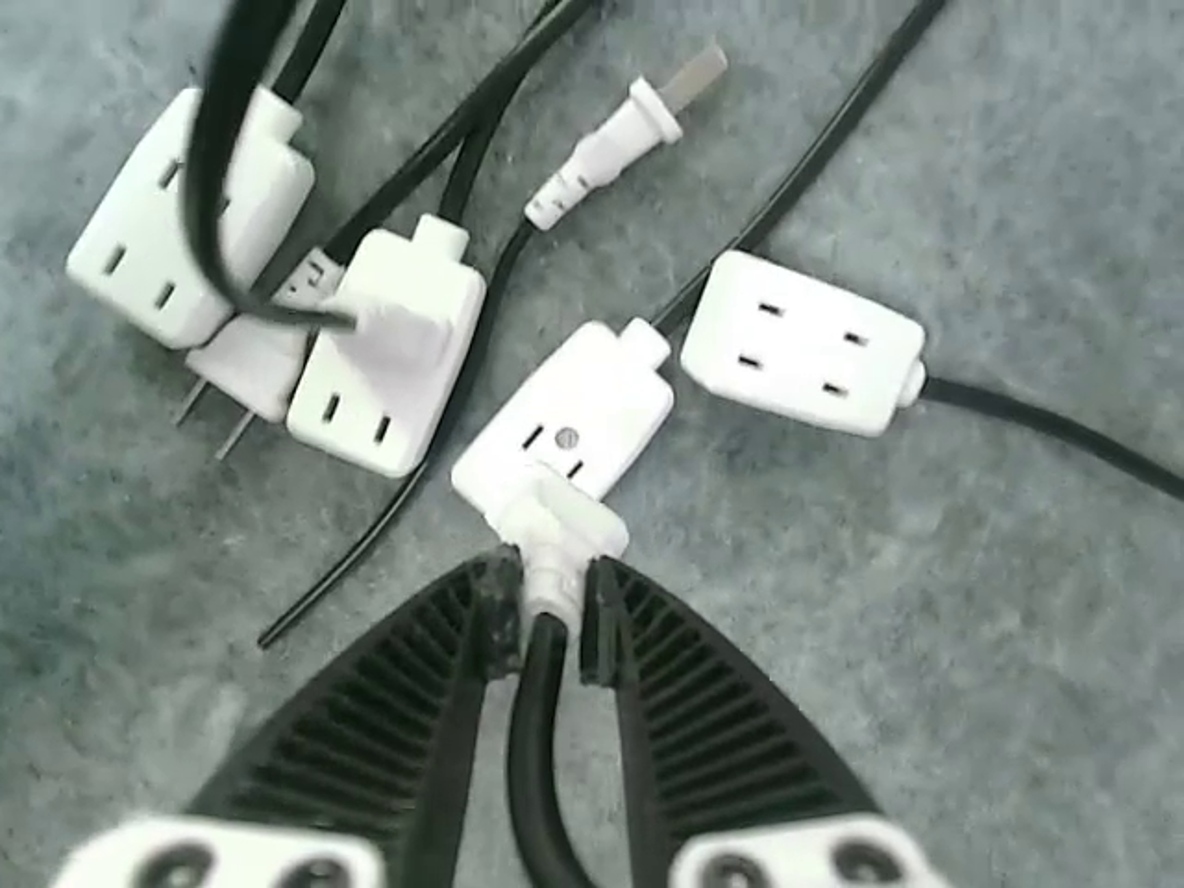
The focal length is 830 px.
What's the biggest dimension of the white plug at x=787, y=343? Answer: 5.6 cm
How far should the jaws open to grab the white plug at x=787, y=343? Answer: 3.0 cm
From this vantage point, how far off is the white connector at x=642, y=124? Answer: 17.7 cm
